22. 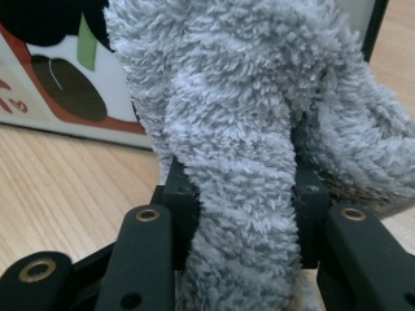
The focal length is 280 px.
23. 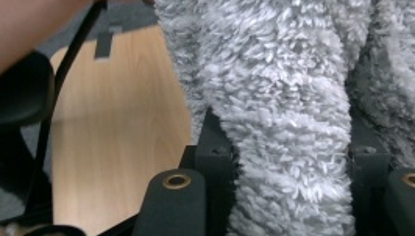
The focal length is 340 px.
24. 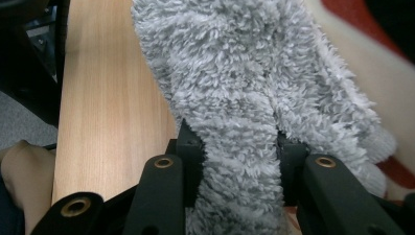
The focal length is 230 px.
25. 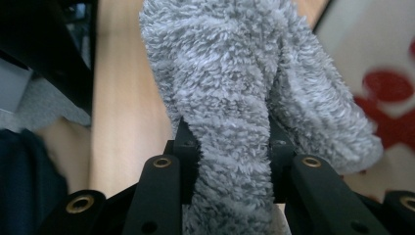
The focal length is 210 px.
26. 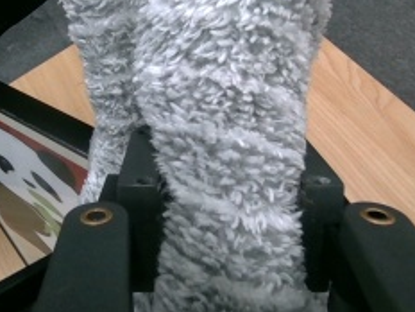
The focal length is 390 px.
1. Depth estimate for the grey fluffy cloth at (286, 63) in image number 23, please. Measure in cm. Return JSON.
{"estimate_cm": 7.4}
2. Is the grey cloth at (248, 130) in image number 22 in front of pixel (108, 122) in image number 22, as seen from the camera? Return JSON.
{"estimate": true}
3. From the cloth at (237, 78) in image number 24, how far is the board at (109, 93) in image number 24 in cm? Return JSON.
{"estimate_cm": 21.4}
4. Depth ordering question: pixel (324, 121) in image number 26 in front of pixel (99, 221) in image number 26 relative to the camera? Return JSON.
{"estimate": false}
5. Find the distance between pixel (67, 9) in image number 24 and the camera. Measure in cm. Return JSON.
{"estimate_cm": 25.0}
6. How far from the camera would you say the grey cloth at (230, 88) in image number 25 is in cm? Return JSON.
{"estimate_cm": 7.4}
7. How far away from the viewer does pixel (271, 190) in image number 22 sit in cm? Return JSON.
{"estimate_cm": 7.6}
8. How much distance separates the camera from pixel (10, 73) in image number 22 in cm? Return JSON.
{"estimate_cm": 15.1}
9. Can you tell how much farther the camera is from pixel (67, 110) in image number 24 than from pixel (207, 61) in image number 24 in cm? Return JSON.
{"estimate_cm": 17.8}
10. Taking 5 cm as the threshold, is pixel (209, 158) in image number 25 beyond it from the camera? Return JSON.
{"estimate": true}
